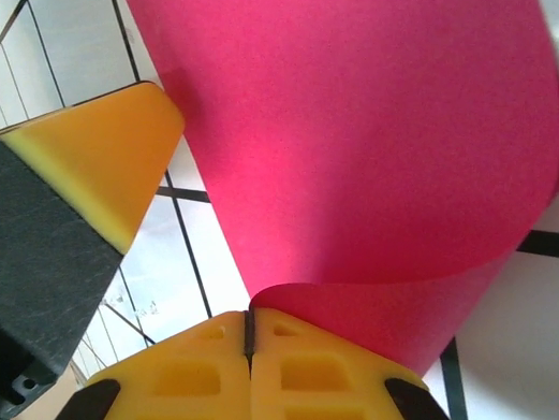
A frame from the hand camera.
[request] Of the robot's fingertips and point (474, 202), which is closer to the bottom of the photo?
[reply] the robot's fingertips
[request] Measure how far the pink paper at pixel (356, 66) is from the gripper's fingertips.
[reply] approximately 60 mm
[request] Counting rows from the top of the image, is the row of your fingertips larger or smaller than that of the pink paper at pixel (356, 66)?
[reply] larger
